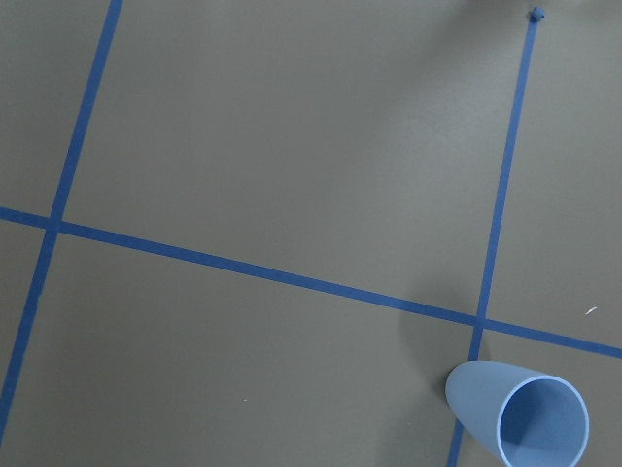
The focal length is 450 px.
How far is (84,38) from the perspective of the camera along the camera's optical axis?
0.40 m

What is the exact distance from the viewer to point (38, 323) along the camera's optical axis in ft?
1.24

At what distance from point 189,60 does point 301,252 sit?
0.662 ft

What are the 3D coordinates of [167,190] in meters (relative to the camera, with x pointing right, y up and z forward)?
(-0.128, 0.041, 0.401)

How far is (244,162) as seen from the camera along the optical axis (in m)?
0.41

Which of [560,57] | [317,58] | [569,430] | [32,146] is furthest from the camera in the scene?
[560,57]

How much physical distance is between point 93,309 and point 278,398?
0.18 meters

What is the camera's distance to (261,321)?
0.41m

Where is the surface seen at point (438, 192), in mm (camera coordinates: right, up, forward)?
(125, 43, 444)

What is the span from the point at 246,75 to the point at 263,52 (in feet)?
0.09

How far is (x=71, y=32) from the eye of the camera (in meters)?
0.39

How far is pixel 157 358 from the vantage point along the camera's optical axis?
0.39m

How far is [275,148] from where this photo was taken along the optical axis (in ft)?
1.37

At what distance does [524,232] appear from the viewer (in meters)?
0.46

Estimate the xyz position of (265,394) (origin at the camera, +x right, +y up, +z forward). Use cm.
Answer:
(-4.1, -14.2, 40.7)

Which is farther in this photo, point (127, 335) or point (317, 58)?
point (317, 58)

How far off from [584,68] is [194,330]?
0.48 metres

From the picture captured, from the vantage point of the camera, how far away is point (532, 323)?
45.4cm

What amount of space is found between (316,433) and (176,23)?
393 millimetres

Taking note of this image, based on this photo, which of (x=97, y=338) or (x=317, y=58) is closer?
(x=97, y=338)

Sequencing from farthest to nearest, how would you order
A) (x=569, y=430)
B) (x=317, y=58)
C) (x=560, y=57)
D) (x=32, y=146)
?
(x=560, y=57), (x=317, y=58), (x=32, y=146), (x=569, y=430)

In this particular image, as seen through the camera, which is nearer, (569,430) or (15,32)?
(569,430)

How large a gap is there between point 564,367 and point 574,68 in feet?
1.02
